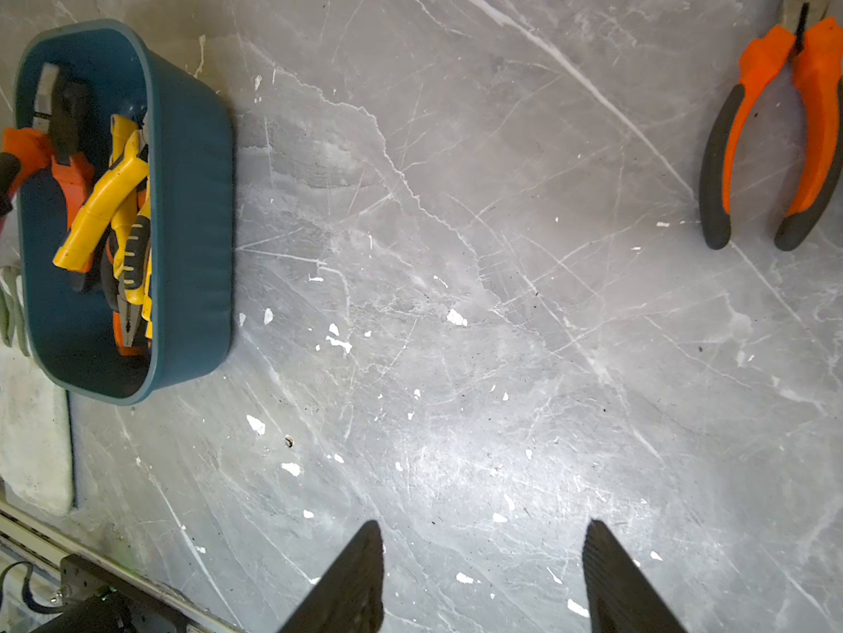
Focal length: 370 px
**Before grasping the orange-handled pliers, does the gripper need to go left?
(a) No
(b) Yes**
a

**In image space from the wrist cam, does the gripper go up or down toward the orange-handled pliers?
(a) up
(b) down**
a

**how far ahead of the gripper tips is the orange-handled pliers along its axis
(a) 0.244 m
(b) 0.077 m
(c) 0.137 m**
c

